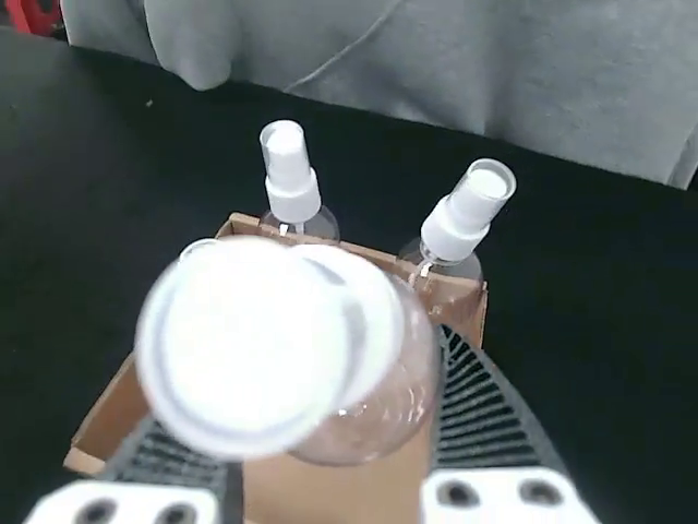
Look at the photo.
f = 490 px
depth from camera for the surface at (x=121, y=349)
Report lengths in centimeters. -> 28
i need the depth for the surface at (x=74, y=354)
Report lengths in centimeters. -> 28
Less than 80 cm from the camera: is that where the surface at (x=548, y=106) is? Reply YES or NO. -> YES
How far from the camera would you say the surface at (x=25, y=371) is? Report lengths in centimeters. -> 27
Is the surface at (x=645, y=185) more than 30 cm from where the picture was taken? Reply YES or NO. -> YES
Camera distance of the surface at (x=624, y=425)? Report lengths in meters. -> 0.26
